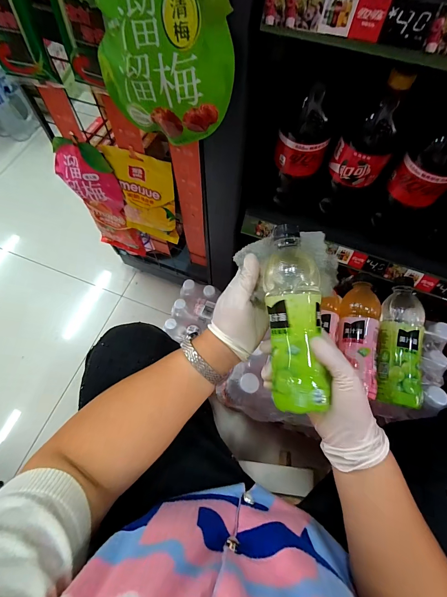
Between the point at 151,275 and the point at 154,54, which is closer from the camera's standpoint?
the point at 154,54

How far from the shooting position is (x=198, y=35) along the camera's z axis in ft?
0.934

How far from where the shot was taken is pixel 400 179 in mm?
416

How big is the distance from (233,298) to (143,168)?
0.351 metres

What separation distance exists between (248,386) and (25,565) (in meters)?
0.312

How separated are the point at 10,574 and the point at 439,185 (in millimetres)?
590

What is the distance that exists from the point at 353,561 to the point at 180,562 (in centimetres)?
19.6

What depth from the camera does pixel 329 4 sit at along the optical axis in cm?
25.4

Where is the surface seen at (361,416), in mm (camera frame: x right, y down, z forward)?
(137, 118, 281)

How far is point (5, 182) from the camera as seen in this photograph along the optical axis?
1.299 m

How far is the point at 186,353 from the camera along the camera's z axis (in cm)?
32.8

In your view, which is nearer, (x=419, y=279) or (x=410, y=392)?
(x=410, y=392)

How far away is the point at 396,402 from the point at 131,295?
859 millimetres

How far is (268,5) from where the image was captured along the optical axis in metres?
0.268

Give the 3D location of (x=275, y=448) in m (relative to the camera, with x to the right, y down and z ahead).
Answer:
(0.150, 0.436, 0.818)

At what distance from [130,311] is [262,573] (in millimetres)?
879

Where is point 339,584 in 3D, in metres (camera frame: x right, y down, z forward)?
(0.098, 0.239, 0.236)

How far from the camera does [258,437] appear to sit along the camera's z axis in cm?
83.6

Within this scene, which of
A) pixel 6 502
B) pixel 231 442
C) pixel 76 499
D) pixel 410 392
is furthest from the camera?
pixel 231 442

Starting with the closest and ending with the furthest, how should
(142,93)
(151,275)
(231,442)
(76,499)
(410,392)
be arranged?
(76,499), (142,93), (410,392), (231,442), (151,275)

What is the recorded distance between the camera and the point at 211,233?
2.056 ft

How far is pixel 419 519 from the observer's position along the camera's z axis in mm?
283
